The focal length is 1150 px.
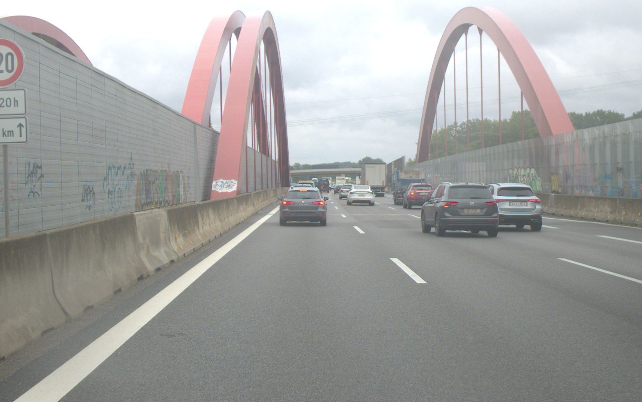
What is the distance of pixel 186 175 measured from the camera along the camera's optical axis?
49476 mm

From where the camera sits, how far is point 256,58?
77.7 metres

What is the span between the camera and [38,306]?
11.2 metres

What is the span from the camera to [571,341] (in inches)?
446

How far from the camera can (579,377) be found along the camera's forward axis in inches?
365

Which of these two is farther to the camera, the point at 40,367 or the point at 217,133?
the point at 217,133

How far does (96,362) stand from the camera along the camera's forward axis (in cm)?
978

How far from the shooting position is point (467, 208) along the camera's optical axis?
3254 centimetres

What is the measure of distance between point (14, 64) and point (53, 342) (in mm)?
7561

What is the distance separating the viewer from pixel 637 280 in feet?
61.7

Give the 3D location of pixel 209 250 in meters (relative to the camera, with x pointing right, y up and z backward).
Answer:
(-2.50, -1.21, -26.08)

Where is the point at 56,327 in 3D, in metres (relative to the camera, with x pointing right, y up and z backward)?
(-2.62, -1.29, -11.45)

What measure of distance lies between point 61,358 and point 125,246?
648cm

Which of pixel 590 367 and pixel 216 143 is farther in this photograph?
pixel 216 143

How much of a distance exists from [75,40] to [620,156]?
128ft

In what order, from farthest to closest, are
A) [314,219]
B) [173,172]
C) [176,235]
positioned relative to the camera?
1. [173,172]
2. [314,219]
3. [176,235]

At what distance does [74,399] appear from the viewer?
26.8ft

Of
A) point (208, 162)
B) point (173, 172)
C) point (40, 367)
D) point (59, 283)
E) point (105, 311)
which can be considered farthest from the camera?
point (208, 162)

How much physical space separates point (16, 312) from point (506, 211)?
23.6 metres

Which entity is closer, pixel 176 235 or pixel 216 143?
pixel 176 235

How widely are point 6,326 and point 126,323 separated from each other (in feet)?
8.42

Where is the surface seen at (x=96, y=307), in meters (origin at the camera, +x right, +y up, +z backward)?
(-2.61, -1.29, -13.44)

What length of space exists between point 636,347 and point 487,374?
7.48 ft
